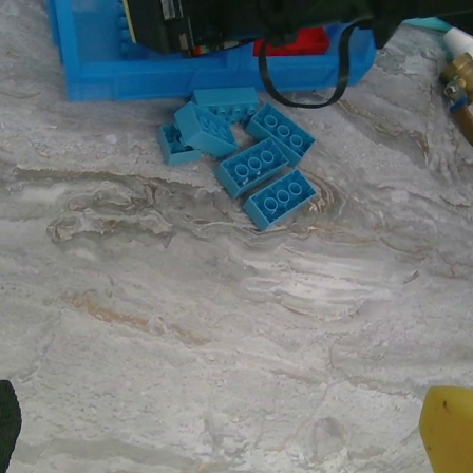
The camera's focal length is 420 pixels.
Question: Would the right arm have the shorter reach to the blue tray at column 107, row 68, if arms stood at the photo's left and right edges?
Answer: no

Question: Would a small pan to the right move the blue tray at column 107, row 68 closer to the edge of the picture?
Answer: yes

